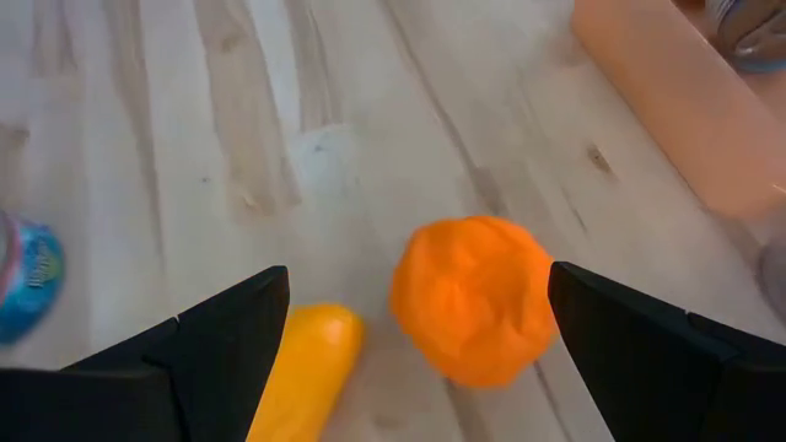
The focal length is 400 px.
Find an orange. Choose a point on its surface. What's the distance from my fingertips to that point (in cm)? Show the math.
Where the fingertips would meet: pixel (429, 286), depth ≈ 10.9 cm
Orange: pixel (470, 307), depth ≈ 15.5 cm
Ahead = object depth − fingertip depth = 15.5 − 10.9 = 4.6 cm
Right of the fingertips ≈ 2.1 cm
Down from the fingertips ≈ 1.6 cm
Straight-line distance = √(ahead² + right² + down²) = √(4.6² + 2.1² + 1.6²) = 5.3 cm
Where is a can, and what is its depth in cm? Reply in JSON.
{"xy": [31, 249], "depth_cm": 21.9}
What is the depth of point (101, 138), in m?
0.275
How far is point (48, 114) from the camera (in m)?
0.289
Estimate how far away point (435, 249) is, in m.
0.166
